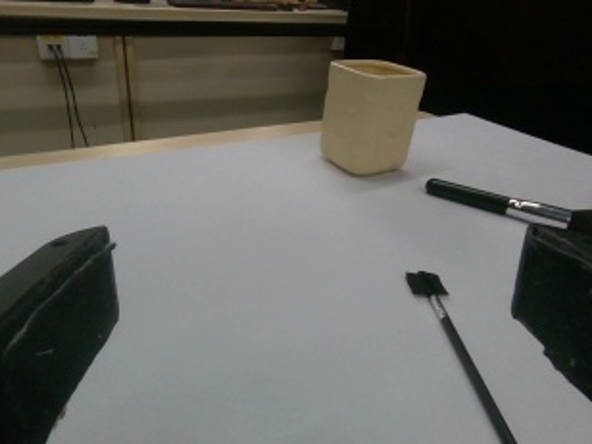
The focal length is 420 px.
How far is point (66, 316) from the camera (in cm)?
7.2
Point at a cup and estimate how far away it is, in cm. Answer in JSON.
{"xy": [375, 87], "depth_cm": 40.3}
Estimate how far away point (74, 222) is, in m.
0.340
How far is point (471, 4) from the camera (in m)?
1.111
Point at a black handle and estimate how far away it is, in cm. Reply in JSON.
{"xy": [487, 200], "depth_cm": 40.2}
